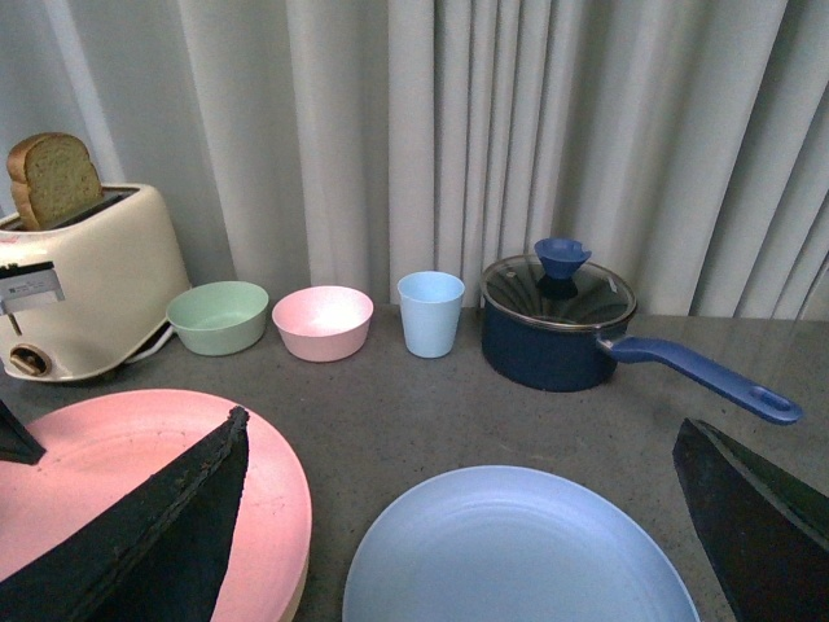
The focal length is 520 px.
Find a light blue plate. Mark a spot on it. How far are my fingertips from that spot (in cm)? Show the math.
Where the fingertips would meet: at (455, 433), depth: about 10.0 cm
Light blue plate: at (485, 543), depth: about 38.0 cm
Forward = object depth - fingertip depth = 38.0 - 10.0 = 28.0 cm
Right of the fingertips: about 4.4 cm
Down from the fingertips: about 14.5 cm
Distance = sqrt(forward^2 + right^2 + down^2) = sqrt(28.0^2 + 4.4^2 + 14.5^2) = 31.8 cm
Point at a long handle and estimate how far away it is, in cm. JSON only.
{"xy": [735, 388], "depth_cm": 41.1}
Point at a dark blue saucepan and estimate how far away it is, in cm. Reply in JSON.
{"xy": [560, 311], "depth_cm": 52.1}
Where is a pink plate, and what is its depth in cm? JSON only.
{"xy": [105, 443], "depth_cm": 42.0}
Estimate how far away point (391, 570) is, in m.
0.355
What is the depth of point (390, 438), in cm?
48.3
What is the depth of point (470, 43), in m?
0.527
